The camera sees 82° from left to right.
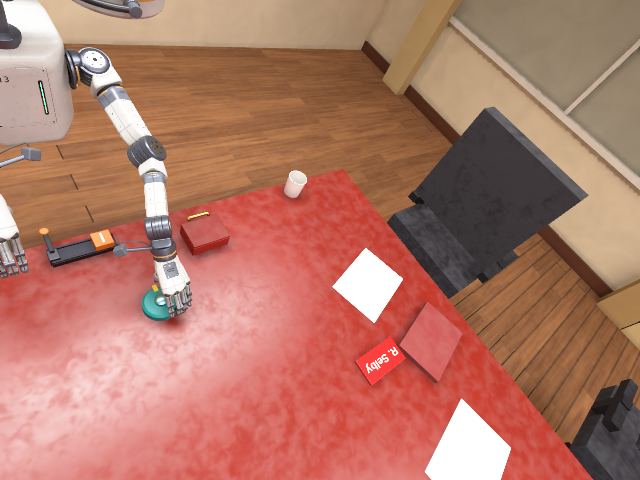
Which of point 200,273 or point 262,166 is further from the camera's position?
point 262,166

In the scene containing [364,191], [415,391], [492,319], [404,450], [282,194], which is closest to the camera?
[404,450]

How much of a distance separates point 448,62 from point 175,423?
4103 mm

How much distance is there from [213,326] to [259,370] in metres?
0.190

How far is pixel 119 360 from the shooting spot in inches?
37.84

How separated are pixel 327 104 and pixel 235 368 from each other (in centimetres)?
300.9

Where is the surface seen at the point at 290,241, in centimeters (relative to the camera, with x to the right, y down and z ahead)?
(-11.3, 0.6, 140.4)

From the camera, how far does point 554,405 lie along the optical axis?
2.448 m

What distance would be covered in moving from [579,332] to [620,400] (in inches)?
56.61

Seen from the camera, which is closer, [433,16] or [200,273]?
[200,273]

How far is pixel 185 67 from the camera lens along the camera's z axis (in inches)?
119.59

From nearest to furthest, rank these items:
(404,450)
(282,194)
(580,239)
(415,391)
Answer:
(404,450) < (415,391) < (282,194) < (580,239)

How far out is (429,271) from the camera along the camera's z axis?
2026 millimetres

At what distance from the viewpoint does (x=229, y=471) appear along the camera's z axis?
2.995 ft

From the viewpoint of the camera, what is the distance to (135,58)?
286.6cm

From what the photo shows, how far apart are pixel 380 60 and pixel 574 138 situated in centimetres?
228.8

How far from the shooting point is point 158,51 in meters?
3.024

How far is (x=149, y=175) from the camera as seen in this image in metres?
1.011

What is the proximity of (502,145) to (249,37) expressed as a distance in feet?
9.504

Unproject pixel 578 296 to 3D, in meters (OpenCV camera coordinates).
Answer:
(2.306, 0.504, 3.277)

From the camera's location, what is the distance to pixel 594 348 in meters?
2.945

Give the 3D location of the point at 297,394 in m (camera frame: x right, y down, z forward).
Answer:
(-0.066, 0.456, 1.084)

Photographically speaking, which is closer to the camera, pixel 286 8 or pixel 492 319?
pixel 492 319
